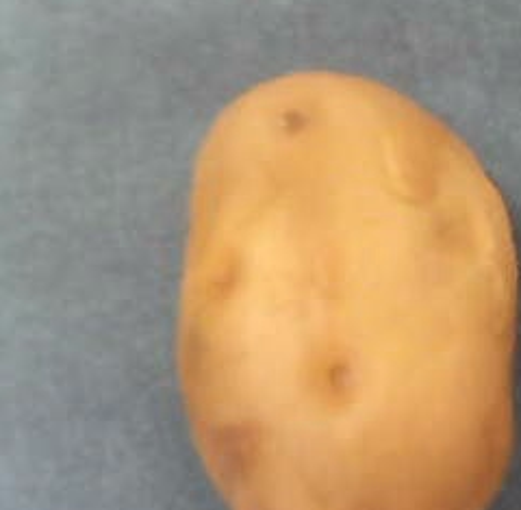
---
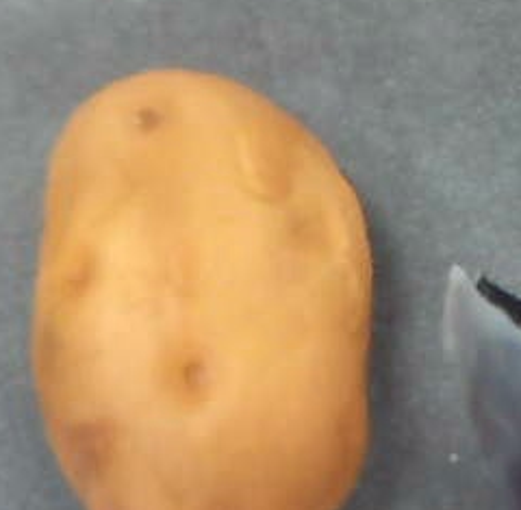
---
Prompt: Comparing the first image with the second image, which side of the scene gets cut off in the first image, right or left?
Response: right

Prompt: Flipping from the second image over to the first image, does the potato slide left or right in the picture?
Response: right

